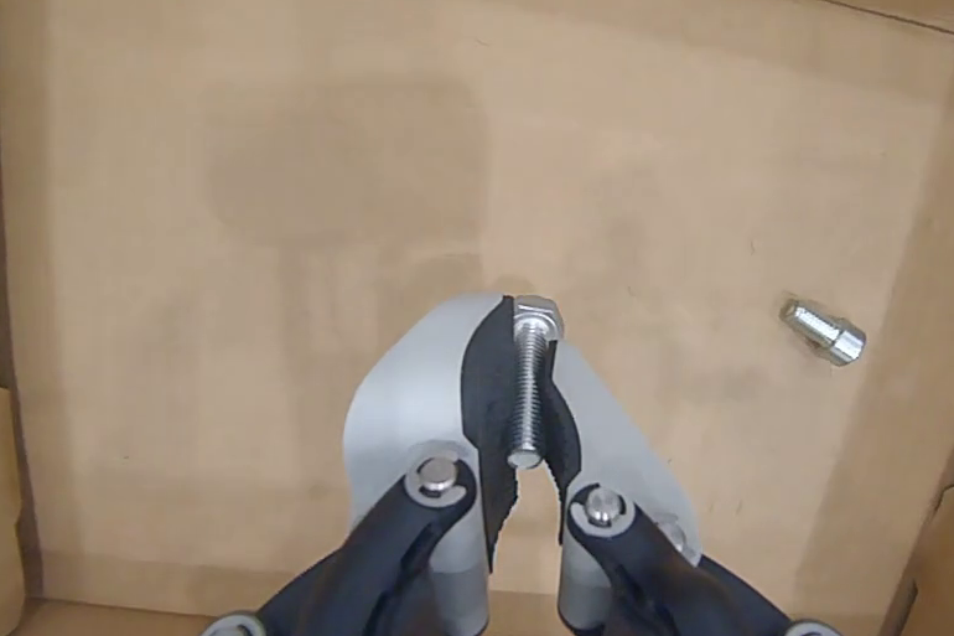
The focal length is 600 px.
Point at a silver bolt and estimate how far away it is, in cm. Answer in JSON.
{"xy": [836, 339], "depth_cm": 16.5}
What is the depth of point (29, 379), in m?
0.158
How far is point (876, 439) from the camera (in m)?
0.185
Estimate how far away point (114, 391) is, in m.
0.161
